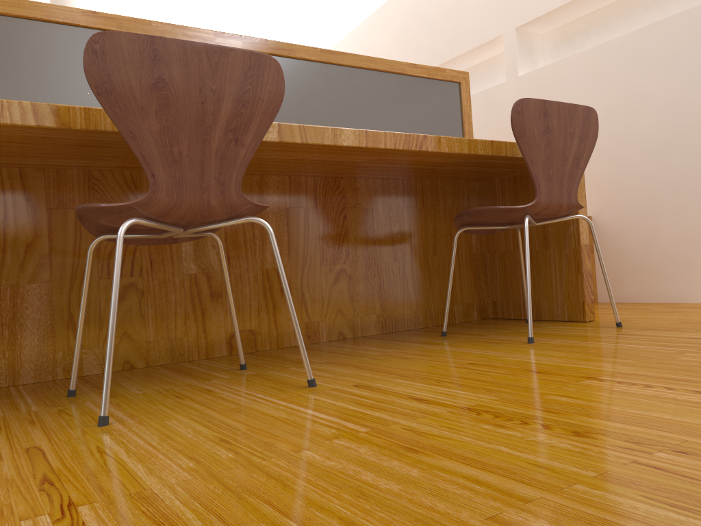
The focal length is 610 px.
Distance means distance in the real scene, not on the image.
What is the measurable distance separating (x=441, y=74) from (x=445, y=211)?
21.9 inches

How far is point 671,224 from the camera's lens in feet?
8.52

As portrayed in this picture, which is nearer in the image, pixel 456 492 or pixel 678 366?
pixel 456 492

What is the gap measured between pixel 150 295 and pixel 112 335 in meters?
0.70

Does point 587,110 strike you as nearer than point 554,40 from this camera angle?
Yes

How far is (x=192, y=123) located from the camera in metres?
1.15

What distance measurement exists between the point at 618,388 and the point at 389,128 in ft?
4.85

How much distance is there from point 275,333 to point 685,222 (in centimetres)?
180

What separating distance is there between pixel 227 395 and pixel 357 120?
50.9 inches

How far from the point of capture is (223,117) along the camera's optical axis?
1.18 metres

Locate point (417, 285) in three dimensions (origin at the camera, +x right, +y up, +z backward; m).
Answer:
(0.25, -0.08, -2.27)

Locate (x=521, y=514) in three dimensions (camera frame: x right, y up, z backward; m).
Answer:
(0.16, -0.23, -0.56)

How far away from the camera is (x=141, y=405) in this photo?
118 cm

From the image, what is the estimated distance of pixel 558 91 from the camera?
9.96ft

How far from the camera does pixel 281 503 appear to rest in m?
0.62

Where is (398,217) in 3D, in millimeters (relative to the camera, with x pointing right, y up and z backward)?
(178, 168, -2235)

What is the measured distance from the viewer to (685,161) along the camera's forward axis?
2.53m

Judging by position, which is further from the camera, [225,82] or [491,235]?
[491,235]

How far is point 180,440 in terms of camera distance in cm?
90

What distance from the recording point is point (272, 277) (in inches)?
76.7

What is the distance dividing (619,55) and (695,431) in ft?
7.97

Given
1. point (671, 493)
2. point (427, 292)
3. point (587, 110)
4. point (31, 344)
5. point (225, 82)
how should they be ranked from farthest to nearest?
point (427, 292), point (587, 110), point (31, 344), point (225, 82), point (671, 493)

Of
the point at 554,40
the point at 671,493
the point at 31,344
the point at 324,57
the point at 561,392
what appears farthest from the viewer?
the point at 554,40
